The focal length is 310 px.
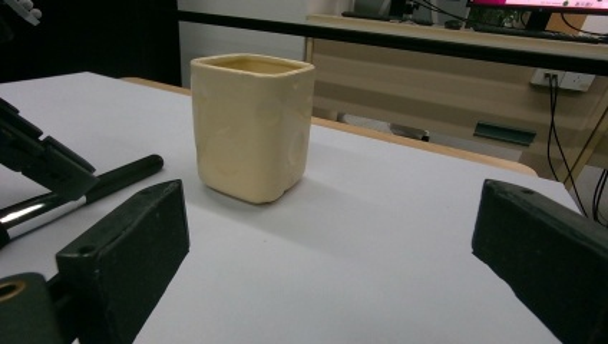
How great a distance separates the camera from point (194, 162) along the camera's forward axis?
12.80 inches

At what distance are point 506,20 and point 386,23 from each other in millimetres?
909

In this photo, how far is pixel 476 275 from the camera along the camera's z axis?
214 mm

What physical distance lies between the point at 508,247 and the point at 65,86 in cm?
65.3

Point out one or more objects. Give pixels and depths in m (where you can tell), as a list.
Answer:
- cup [251,125]: 0.225 m
- wooden bench [459,65]
- pen [118,175]: 0.263 m

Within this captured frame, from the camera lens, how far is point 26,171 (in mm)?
202

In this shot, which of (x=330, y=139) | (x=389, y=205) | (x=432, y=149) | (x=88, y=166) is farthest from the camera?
(x=432, y=149)

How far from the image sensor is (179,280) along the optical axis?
0.190m

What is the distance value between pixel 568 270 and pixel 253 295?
15.6 cm

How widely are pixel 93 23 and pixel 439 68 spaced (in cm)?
136.6

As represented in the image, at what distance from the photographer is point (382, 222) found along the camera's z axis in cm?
26.1

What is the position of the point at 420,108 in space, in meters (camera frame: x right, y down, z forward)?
(0.515, -0.281, 1.351)

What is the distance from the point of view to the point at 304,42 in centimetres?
140.8

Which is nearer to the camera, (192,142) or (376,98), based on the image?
(192,142)

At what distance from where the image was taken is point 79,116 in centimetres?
40.8

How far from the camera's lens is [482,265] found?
0.734ft

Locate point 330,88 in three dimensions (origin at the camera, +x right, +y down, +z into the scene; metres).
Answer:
(0.134, -0.407, 1.497)

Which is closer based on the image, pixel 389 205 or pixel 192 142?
pixel 389 205
